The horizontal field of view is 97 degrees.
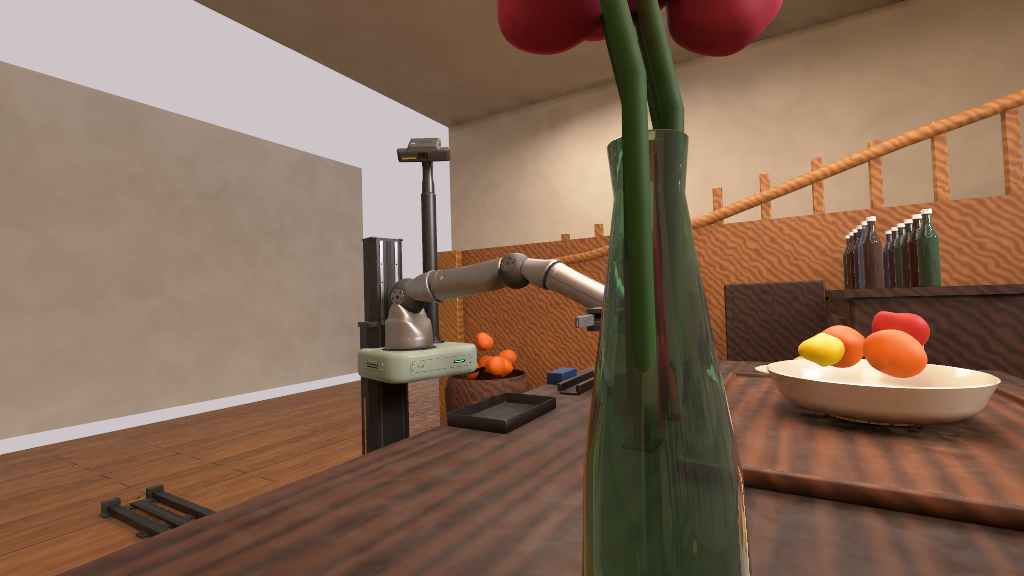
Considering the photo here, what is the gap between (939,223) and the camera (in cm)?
223.3

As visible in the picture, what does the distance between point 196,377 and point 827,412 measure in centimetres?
592.8

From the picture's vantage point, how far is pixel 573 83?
4.41m

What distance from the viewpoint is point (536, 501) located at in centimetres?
59.6

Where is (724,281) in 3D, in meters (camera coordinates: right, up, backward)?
(1.274, 0.039, -2.720)

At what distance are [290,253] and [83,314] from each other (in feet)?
7.31

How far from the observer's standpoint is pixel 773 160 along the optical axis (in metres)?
3.71

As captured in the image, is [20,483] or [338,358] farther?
[338,358]

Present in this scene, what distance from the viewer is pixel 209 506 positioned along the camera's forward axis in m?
2.37

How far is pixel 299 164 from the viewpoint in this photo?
626.1cm

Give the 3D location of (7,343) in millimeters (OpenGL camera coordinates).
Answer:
(-4262, -469, -3833)

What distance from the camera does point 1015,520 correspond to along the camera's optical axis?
48.5 cm

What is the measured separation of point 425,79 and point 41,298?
3938mm

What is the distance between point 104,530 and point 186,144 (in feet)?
14.30

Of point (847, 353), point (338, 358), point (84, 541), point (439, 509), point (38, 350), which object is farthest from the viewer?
point (338, 358)

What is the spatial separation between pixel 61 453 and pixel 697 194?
540.8cm

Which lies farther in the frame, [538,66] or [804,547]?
[538,66]

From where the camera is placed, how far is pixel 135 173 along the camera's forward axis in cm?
465.0

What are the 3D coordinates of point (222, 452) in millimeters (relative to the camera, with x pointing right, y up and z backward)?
(-2081, -1182, -3262)

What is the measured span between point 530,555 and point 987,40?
4.57m

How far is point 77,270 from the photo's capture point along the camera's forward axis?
13.893 ft

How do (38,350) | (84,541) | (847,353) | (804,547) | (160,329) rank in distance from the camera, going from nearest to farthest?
(804,547) < (847,353) < (84,541) < (38,350) < (160,329)

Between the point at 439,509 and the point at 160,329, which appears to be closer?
the point at 439,509
